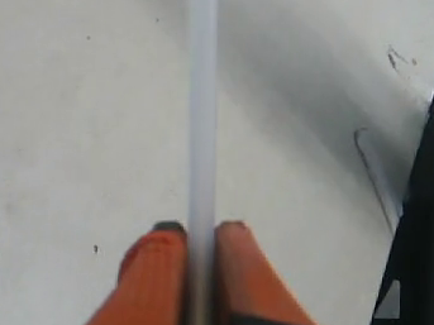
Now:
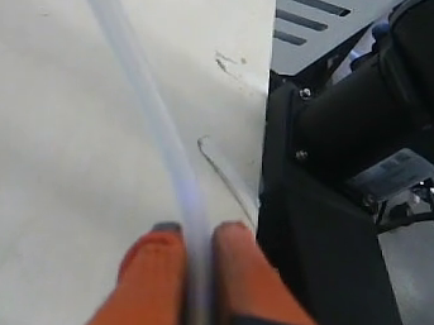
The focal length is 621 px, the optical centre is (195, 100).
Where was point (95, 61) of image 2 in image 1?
[276, 27]
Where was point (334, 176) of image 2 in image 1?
out of view
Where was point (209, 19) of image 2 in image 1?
[389, 11]
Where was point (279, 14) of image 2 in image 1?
hidden
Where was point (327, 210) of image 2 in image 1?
out of view
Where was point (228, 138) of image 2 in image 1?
[384, 137]
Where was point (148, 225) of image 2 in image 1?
[294, 202]
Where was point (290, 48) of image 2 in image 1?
hidden
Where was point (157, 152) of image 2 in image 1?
[315, 132]
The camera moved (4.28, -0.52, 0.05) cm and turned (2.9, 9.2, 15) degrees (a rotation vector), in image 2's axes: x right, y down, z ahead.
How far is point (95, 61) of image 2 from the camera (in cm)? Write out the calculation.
Same point in image 1: (276, 27)
Lens distortion: small
Without the rotation = (276, 27) rotated by (-2.9, -9.2, -15) degrees = (159, 53)
Disparity in x = 159 - 95 = 64 px
Pixels from centre = 159 - 195 = -36 px
Depth = (focal length * move right - pixels from centre * move ahead) / disparity = (621 * 4.28 - (-36) * 0.05) / 64 = (2657.88 - (-1.8)) / 64 = 2659.68 / 64 = 41.6 cm
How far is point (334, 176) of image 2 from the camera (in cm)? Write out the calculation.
Same point in image 1: out of view, so can't triangulate
Depth ≈ 45.6 cm
